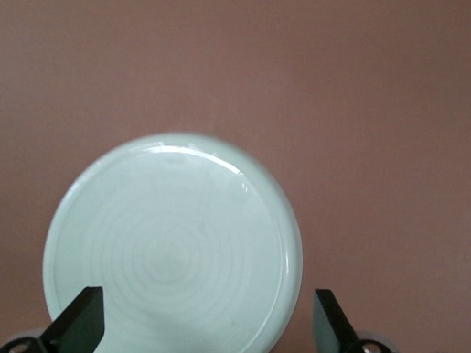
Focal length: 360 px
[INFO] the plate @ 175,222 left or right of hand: left
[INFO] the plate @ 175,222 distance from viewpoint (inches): 9.6
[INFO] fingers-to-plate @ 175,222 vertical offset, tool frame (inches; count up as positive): 0.5
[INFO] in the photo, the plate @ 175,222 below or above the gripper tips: above
